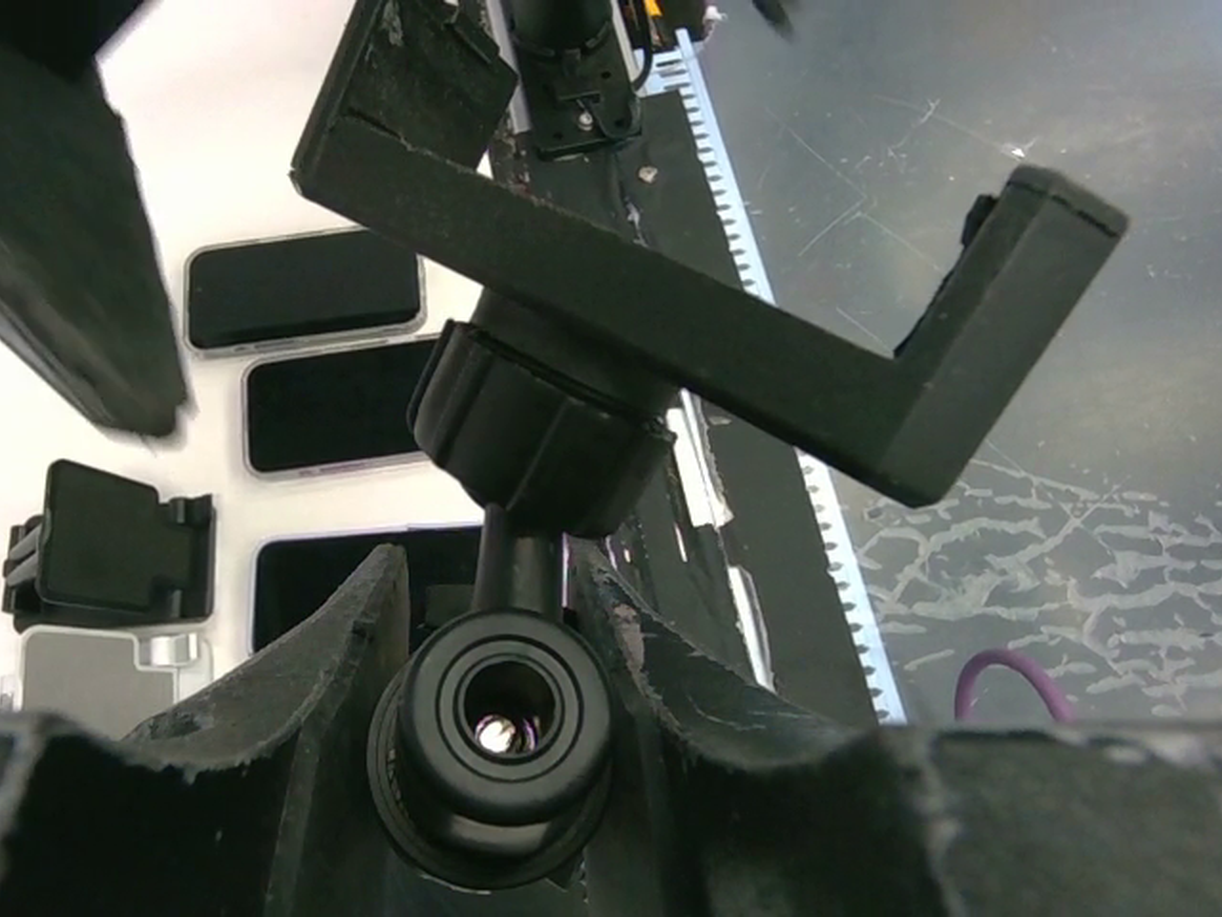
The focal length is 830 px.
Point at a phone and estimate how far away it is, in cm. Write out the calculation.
Pixel: (325, 285)
Opposite edges: (186, 304), (421, 273)
Size in pixels = sqrt((421 - 186)^2 + (304 - 273)^2) = 237 px
True size ≈ 14.8 cm
Depth = focal length * true size / size in pixels = 830 * 14.8 / 237 = 51.8 cm
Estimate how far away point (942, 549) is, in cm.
43.1
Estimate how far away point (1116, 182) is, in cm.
48.8
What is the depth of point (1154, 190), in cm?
48.4
